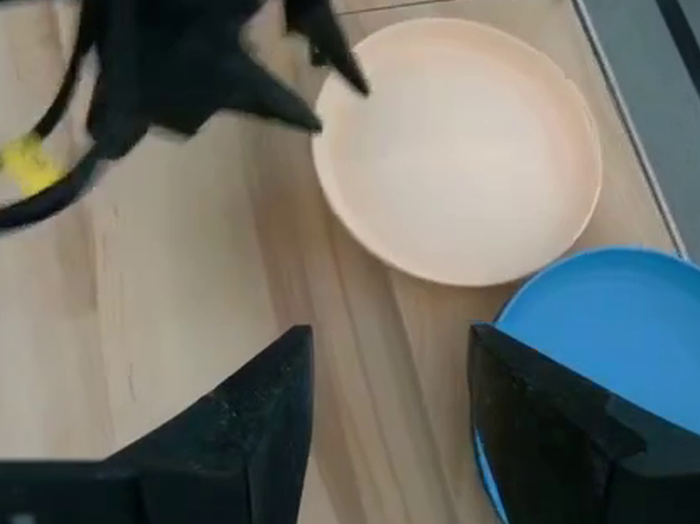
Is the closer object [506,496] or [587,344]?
[506,496]

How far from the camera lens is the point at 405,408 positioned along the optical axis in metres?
0.367

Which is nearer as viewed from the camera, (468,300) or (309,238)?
(468,300)

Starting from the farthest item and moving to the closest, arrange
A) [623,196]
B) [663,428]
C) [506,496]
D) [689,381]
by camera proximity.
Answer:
[623,196] > [689,381] > [506,496] > [663,428]

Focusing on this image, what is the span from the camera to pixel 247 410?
7.2cm

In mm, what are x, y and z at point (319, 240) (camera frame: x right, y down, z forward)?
(-21, -16, 390)

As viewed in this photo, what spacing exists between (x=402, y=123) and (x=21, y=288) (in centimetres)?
27.3

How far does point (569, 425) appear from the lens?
0.066 metres

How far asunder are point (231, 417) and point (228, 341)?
0.303 metres

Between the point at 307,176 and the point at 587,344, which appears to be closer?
the point at 587,344

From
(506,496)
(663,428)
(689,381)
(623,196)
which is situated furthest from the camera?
(623,196)

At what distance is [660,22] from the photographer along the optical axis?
1545mm

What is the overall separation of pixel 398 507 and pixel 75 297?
0.249m

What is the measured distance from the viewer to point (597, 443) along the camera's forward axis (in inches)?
2.42

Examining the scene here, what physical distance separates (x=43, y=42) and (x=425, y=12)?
0.944ft

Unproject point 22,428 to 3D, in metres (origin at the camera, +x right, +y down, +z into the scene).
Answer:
(-0.199, 0.101, 0.334)

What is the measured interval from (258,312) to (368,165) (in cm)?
12.2

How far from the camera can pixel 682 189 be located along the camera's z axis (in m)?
1.391

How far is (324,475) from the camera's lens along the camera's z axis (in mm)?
350

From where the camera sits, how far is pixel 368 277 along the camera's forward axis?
1.272 ft

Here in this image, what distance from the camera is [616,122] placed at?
413 millimetres

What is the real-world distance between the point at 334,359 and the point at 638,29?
159.9 centimetres

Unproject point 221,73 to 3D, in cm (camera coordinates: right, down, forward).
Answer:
(-5.0, -7.3, 21.2)
